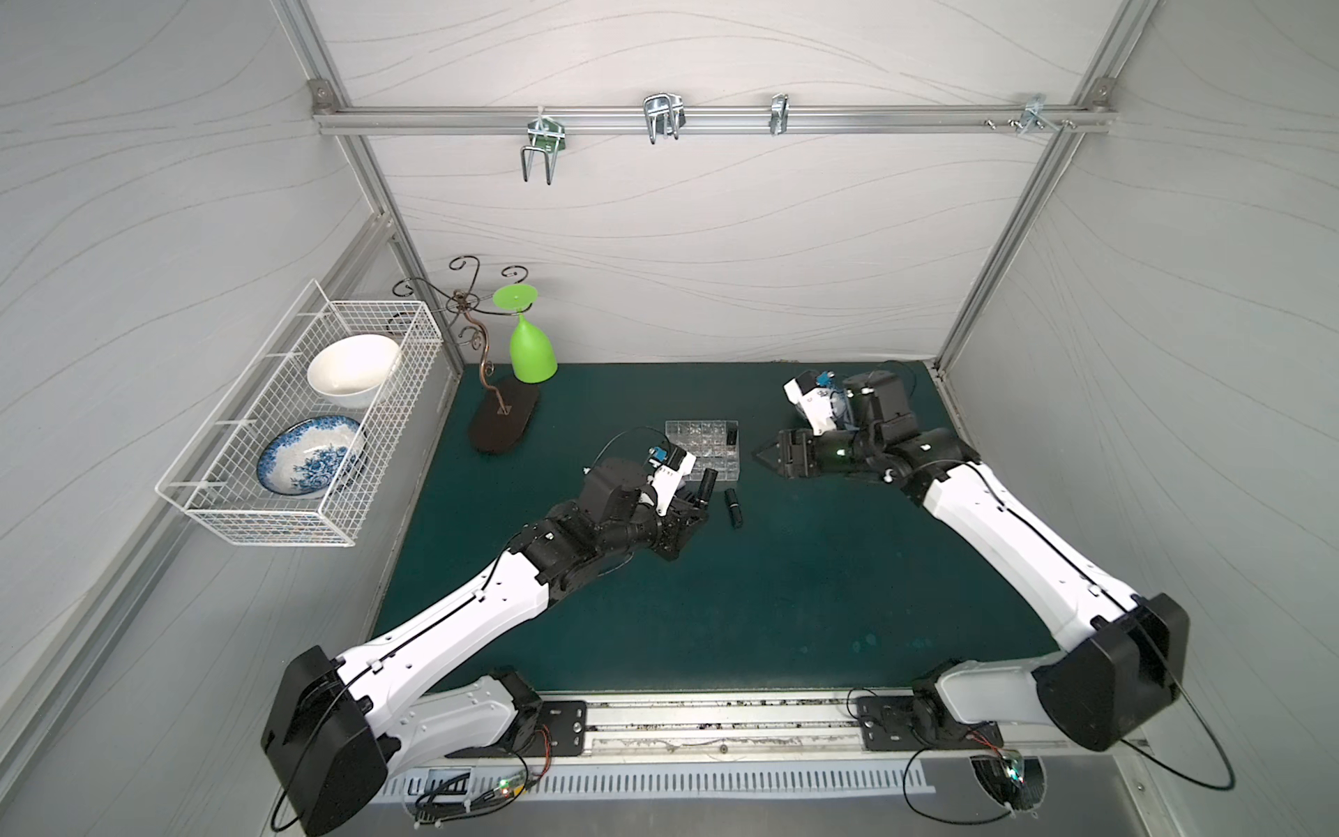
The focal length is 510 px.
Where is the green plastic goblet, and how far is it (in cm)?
(533, 360), 94.4 cm
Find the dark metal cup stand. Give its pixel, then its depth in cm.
(499, 425), 110.1 cm
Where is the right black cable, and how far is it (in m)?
(867, 689), 0.746 m
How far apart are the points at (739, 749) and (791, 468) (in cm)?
42.1
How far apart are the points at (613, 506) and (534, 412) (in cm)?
61.2
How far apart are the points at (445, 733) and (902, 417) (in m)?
0.608
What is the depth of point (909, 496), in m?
0.571
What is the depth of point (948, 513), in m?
0.532
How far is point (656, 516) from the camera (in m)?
0.663
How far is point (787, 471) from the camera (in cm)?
69.1
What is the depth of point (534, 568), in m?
0.525
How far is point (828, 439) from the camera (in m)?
0.680
